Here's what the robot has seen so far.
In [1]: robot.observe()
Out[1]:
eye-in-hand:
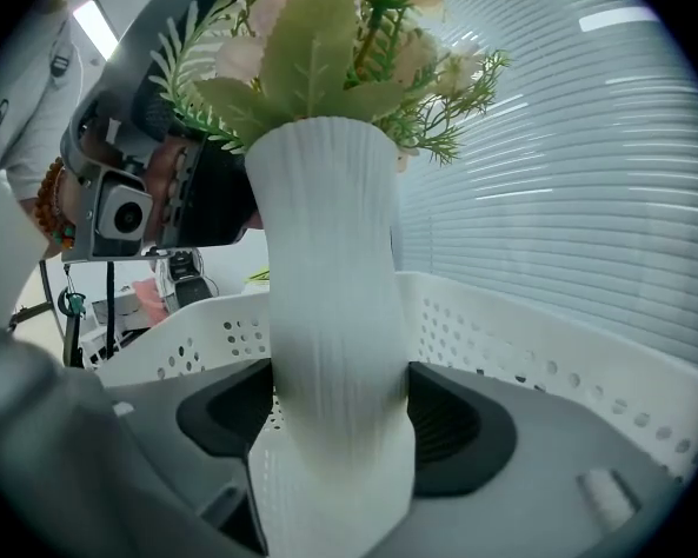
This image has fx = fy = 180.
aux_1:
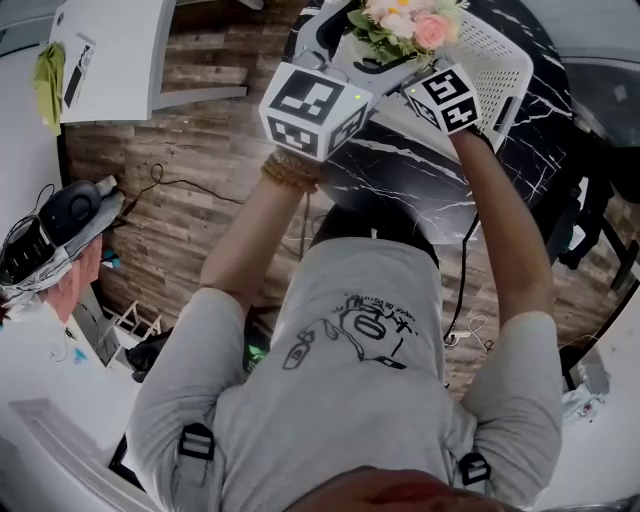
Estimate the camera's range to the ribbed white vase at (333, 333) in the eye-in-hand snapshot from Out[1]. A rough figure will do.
Estimated at 6 cm.

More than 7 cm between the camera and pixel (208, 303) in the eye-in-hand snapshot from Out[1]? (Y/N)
Y

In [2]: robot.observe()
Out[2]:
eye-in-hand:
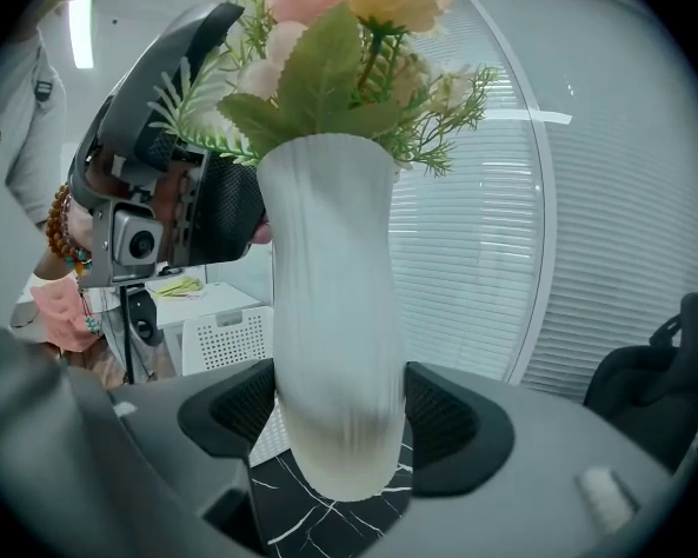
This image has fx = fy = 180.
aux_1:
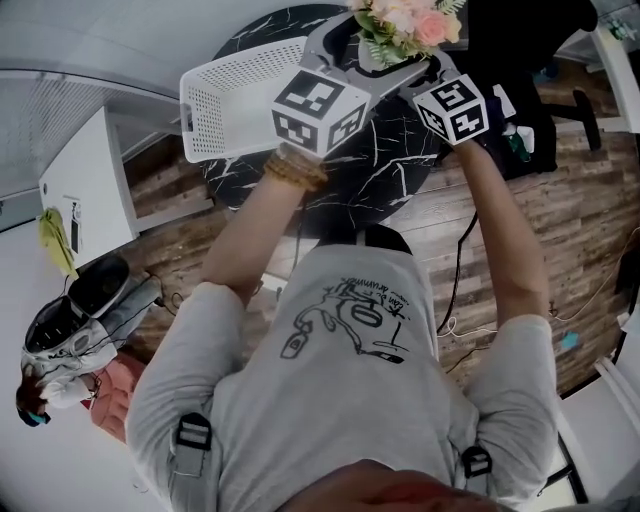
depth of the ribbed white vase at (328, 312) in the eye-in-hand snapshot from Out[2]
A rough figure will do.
Estimated at 7 cm.

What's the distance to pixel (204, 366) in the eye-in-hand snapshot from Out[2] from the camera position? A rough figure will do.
Its depth is about 41 cm.

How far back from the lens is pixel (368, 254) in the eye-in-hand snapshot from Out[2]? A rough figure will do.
Roughly 7 cm from the viewpoint.

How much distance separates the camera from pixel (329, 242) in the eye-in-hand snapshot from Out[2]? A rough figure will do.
About 7 cm.

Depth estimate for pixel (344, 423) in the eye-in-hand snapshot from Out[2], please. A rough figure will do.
7 cm from the camera.

